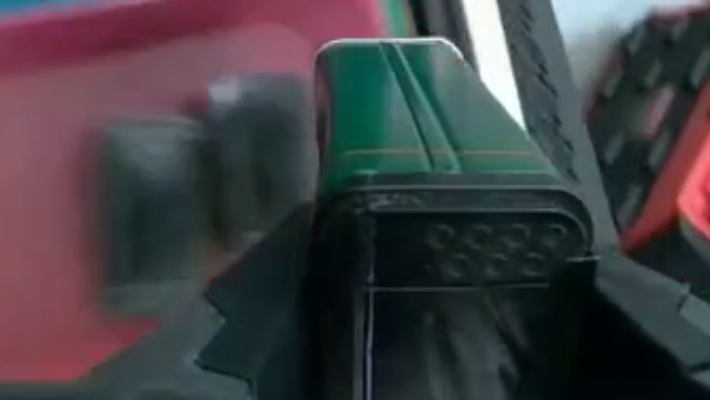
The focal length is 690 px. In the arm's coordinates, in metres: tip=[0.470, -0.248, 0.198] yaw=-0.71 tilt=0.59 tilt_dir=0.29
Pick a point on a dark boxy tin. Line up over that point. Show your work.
Dark boxy tin: pixel (441, 192)
Going straight down, the gripper lands at: (219, 221)
Gap right in the image ≈ -0.012 m (measured in the arm's xy plane; from this camera angle, the point appears right of the landing spot)
Gap up in the image ≈ 0.005 m
Image right, in the arm's axes = (cos(yaw), sin(yaw)) = (cos(-0.71), sin(-0.71)) = (0.758, -0.652)
Image up, in the arm's axes = (-sin(yaw), cos(yaw)) = (0.652, 0.758)
Move = gap right * image right + gap up * image up = -0.012 * (0.758, -0.652) + 0.005 * (0.652, 0.758) = (-0.006, 0.012) m
New position = tip + move = (0.470, -0.248) + (-0.006, 0.012) = (0.464, -0.236) m
Distance to move = sqrt((-0.006)^2 + 0.012^2) = 0.013 m
Already lined up (within 0.02 m)? 0.013 < 0.02, so yes
